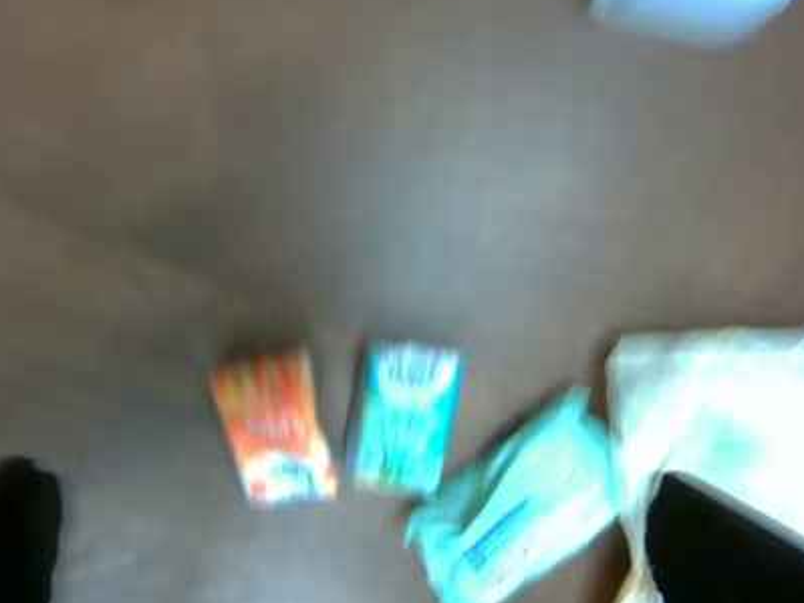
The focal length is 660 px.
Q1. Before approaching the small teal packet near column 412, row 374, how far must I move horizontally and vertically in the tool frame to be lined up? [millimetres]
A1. right 32 / down 125

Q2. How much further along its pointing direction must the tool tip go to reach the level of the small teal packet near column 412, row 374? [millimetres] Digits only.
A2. 209

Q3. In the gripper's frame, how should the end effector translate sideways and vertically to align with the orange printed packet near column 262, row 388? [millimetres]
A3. left 44 / down 129

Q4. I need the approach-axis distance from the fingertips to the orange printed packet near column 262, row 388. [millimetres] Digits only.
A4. 202

